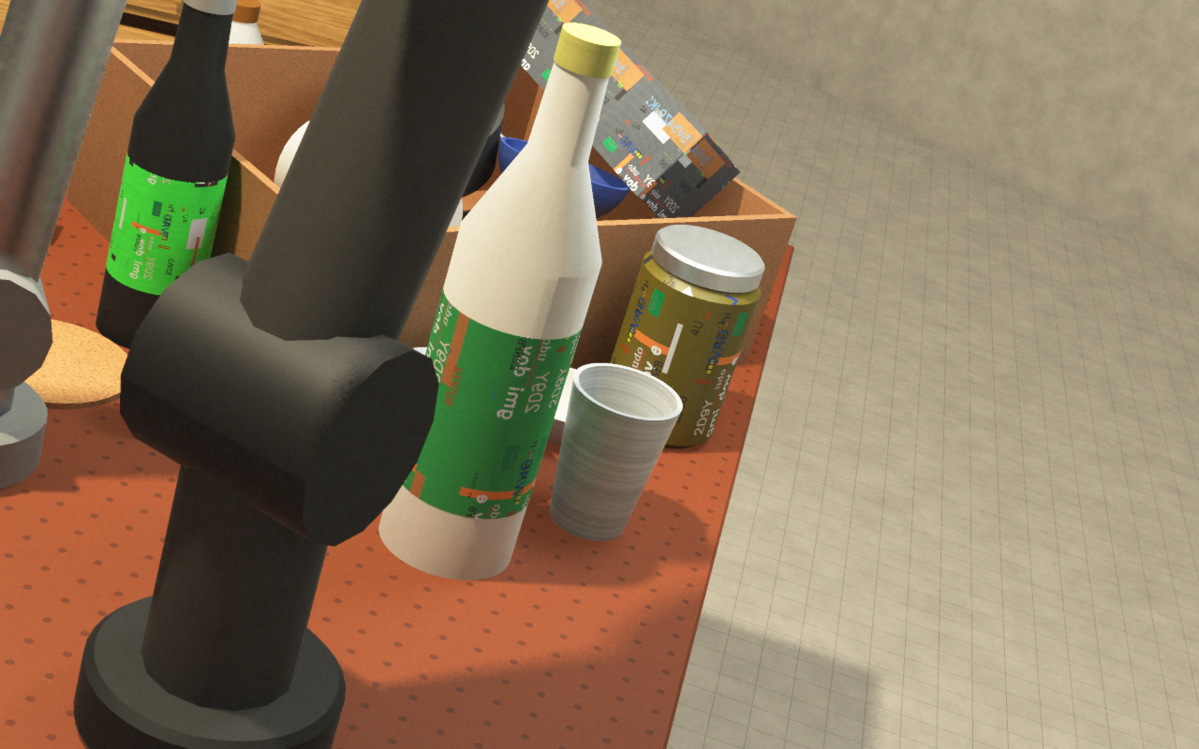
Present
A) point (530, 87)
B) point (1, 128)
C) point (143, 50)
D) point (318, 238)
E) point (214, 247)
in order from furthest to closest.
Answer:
point (530, 87), point (143, 50), point (214, 247), point (1, 128), point (318, 238)

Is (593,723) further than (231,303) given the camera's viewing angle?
Yes

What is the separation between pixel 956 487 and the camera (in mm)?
2824

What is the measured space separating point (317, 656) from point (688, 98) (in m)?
3.50

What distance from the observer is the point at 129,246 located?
3.686 ft

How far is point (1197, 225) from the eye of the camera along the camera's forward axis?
418.9cm

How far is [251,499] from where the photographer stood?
760 millimetres

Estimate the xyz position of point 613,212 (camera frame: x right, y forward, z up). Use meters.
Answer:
(0.011, 1.479, 0.127)

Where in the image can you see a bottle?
[508,331]

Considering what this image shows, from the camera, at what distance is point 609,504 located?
1087 mm

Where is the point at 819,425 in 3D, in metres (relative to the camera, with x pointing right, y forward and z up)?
(0.336, 2.882, -0.078)

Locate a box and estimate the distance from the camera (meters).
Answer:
(640,124), 1.333 meters

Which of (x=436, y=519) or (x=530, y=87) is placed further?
(x=530, y=87)

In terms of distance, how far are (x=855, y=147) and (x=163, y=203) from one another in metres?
3.32

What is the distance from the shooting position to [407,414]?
2.558ft

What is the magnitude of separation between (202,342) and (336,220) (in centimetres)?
7.3

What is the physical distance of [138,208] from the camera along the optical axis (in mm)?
1113

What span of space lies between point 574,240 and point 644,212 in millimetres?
507

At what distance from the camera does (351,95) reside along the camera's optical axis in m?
0.74
